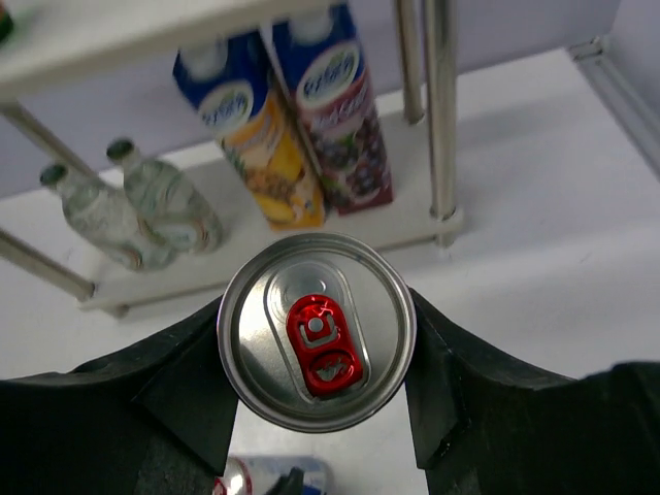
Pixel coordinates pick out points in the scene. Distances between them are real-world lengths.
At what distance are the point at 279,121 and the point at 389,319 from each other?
0.967 feet

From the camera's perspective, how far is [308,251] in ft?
0.377

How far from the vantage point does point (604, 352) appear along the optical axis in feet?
1.348

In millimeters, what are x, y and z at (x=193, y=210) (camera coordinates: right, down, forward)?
(-161, -39, 450)

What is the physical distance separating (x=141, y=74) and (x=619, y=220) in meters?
0.671

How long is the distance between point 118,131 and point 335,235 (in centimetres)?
69.3

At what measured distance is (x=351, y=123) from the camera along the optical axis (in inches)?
14.47

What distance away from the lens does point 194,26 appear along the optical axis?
24.1cm

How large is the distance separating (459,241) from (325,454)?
0.291 m

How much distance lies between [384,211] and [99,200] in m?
0.307

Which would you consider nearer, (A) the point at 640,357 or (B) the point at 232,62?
(B) the point at 232,62

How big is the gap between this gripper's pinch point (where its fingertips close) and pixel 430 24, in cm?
21.6

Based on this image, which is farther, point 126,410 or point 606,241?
point 606,241

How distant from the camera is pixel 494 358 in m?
0.081

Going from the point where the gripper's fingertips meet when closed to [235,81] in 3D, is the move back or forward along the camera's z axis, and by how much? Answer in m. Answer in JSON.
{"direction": "forward", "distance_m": 0.166}

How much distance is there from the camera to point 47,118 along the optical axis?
2.098ft

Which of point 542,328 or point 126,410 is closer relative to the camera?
point 126,410

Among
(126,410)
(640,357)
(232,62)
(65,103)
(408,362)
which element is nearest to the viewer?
(126,410)

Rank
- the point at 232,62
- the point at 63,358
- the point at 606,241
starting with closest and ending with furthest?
the point at 232,62 < the point at 606,241 < the point at 63,358

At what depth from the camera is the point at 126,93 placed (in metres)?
0.616

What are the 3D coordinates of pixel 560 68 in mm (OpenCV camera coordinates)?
(344, -274, 622)

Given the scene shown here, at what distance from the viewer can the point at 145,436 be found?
7.1 centimetres

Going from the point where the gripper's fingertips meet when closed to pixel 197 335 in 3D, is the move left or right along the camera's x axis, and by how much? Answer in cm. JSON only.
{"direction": "left", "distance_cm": 2.8}

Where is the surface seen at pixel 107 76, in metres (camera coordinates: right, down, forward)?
(-0.339, -0.248, 0.590)

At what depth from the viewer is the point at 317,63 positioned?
316 millimetres

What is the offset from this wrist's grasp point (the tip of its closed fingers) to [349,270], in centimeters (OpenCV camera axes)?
(0.8, -1.2, -3.7)

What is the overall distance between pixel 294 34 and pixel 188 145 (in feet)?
1.548
